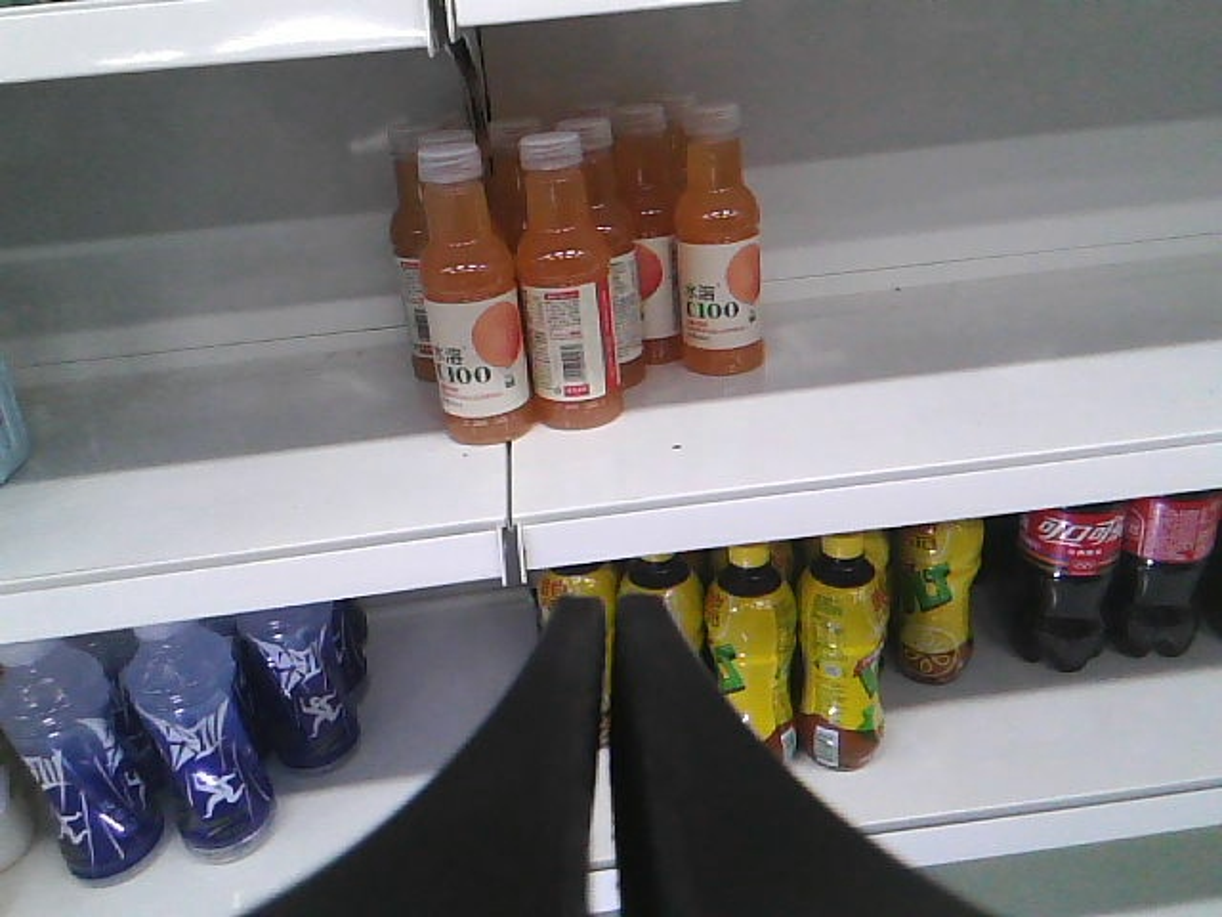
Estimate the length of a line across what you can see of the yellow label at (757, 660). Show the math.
True size ≈ 5.7 cm
Edge pixels: (715, 660), (791, 660)
Size in pixels = 791 − 715 = 76 px
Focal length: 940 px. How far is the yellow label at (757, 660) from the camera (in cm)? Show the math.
Distance from the camera = focal length × true size ÷ size in pixels = 940 × 5.7 ÷ 76 = 70.5 cm
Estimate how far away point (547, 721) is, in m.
0.09
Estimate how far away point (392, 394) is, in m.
0.75
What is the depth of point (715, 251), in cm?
68.9
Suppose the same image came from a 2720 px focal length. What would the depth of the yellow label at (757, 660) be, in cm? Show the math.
Distance from the camera = focal length × true size ÷ size in pixels = 2720 × 5.7 ÷ 76 = 204.0 cm
